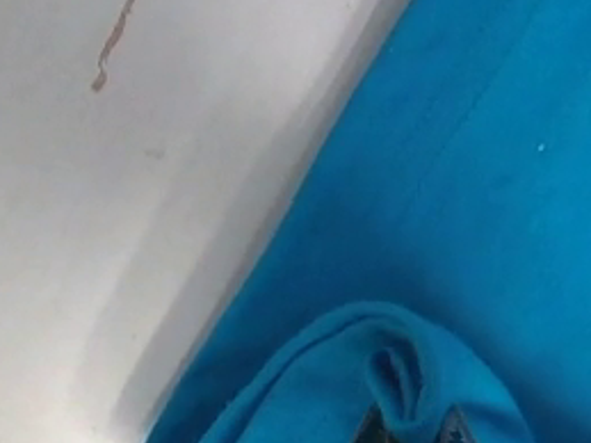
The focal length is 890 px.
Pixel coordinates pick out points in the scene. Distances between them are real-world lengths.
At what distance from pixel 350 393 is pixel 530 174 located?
0.177 feet

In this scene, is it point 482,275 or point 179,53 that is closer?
point 179,53

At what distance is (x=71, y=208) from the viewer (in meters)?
0.162

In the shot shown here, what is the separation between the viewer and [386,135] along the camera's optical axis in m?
0.163

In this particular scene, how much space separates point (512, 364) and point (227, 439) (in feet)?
0.200

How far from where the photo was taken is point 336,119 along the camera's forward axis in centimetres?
16.2

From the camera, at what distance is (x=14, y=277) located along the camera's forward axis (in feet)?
0.541

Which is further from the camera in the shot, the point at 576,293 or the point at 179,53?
the point at 576,293

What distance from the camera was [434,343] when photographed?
15.8 cm

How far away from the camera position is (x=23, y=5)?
0.149 meters

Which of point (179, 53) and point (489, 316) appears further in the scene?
point (489, 316)

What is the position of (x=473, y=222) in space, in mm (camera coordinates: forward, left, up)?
(171, -35, 0)

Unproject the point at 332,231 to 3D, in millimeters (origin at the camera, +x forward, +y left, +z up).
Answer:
(168, -7, -2)

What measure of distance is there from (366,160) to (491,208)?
27 mm

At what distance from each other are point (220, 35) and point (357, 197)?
0.037m

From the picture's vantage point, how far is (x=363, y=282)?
0.172 metres

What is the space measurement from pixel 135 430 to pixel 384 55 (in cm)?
8.7

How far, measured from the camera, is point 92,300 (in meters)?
0.168

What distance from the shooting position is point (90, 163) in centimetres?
15.9

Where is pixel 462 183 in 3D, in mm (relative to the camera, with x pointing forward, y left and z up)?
(167, -32, 7)
